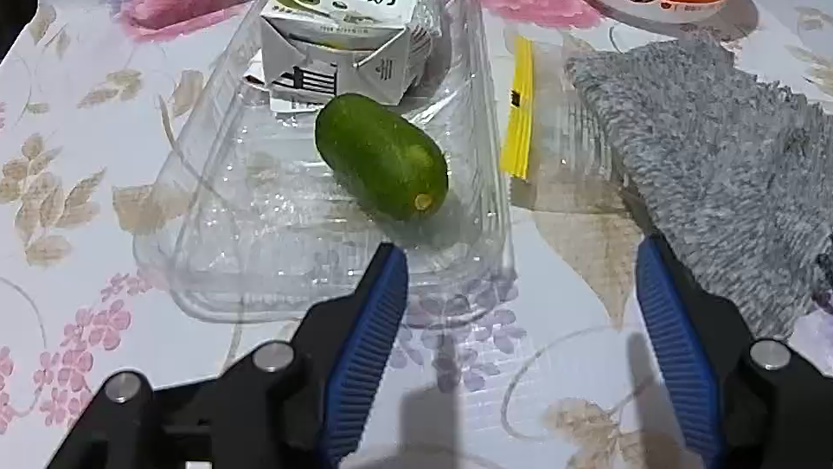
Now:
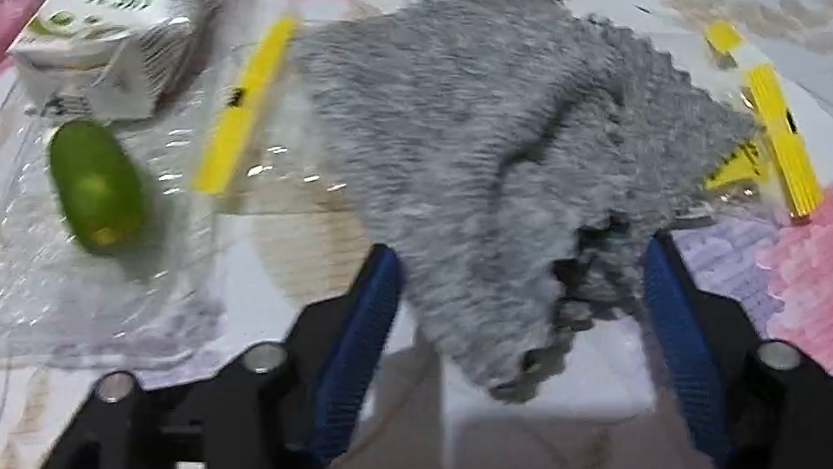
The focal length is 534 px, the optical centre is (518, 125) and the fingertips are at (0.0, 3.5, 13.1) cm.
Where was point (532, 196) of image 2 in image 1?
[791, 211]
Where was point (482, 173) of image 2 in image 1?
[761, 191]
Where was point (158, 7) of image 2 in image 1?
[405, 6]
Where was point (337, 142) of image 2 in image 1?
[642, 153]
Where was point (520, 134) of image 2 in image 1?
[772, 167]
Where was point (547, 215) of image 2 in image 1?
[807, 225]
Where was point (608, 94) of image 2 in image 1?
[800, 147]
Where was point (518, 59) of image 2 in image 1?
[735, 109]
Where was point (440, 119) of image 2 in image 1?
[702, 148]
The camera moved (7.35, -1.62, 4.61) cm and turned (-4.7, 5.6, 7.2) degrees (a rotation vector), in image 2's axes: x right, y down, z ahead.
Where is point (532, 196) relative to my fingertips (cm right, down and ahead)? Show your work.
In image 1: (791, 211)
Lens distortion: too large to triangulate
Depth by eye: about 14.2 cm
Right of the camera = (x - centre x) * depth / focal length = (532 - 518) * 14.2 / 534 = 0.4 cm
Down from the camera = (y - centre y) * depth / focal length = (196 - 125) * 14.2 / 534 = 1.9 cm
Offset = (right, down, depth) - fingertips = (0.4, 1.9, 14.2) - (0.0, 3.5, 13.1) = (0.4, -1.6, 1.1) cm
Would the fingertips close on that exact spot? no
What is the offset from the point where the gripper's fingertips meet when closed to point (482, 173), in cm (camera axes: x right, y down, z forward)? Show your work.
In image 1: (761, 191)
Lens distortion: too large to triangulate
Depth by eye: about 14.2 cm
Right of the camera = (x - centre x) * depth / focal length = (482 - 518) * 14.2 / 534 = -1.0 cm
Down from the camera = (y - centre y) * depth / focal length = (173 - 125) * 14.2 / 534 = 1.3 cm
Offset = (right, down, depth) - fingertips = (-1.0, 1.3, 14.2) - (0.0, 3.5, 13.1) = (-1.0, -2.2, 1.1) cm
Would the fingertips close on that exact spot? no
